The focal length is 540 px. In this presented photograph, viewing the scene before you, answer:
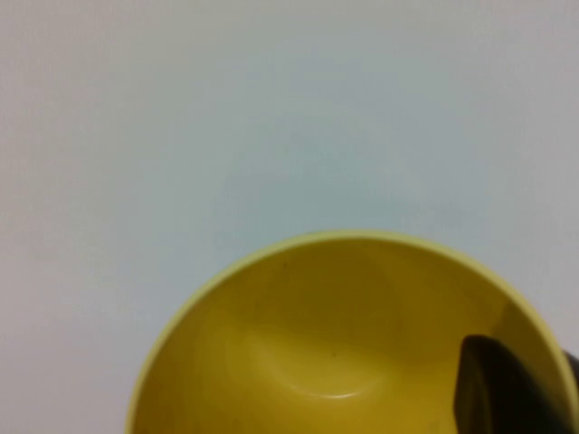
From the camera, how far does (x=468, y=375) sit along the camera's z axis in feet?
0.35

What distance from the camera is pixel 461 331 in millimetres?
139

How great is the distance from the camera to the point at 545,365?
10.0cm

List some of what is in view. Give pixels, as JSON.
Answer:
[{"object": "yellow cup", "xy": [344, 343]}]
